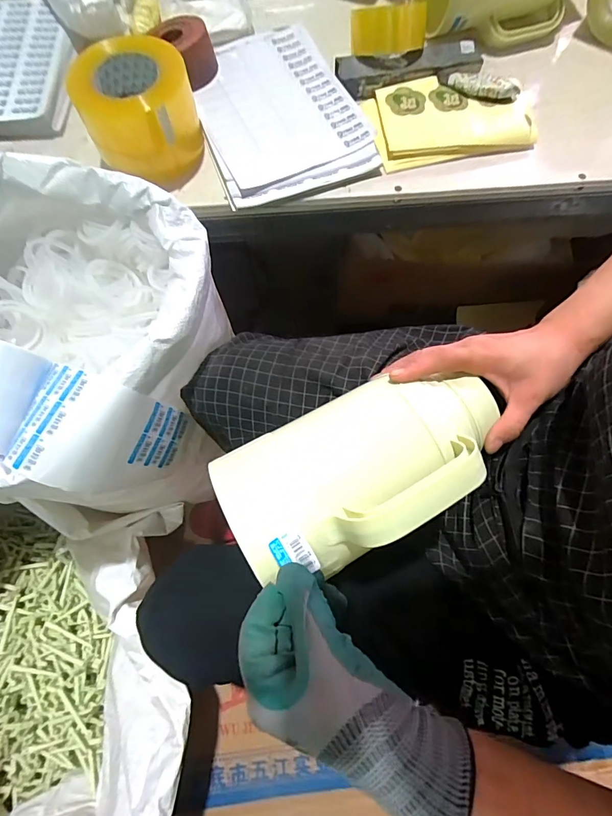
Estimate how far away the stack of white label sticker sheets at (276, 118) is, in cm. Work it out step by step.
Opposite edges: (255, 34), (308, 193)
Physical size ~ 23.4 cm
Size in pixels = sqrt((308 - 255)**2 + (193 - 34)**2) = 168 px
Focal length ~ 400 px
Distance from the camera = focal length * physical size / size in pixels = 400 * 23.4 / 168 = 55.7 cm
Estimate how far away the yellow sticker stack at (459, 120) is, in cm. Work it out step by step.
Opposite edges: (375, 131), (530, 103)
Physical size ~ 21.3 cm
Size in pixels = sqrt((530 - 375)**2 + (131 - 103)**2) = 158 px
Distance from the camera = focal length * physical size / size in pixels = 400 * 21.3 / 158 = 53.9 cm
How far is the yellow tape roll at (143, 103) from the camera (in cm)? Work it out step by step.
Opposite edges: (146, 34), (146, 180)
Physical size ~ 18.6 cm
Size in pixels = 180 - 34 = 146 px
Distance from the camera = focal length * physical size / size in pixels = 400 * 18.6 / 146 = 51.0 cm
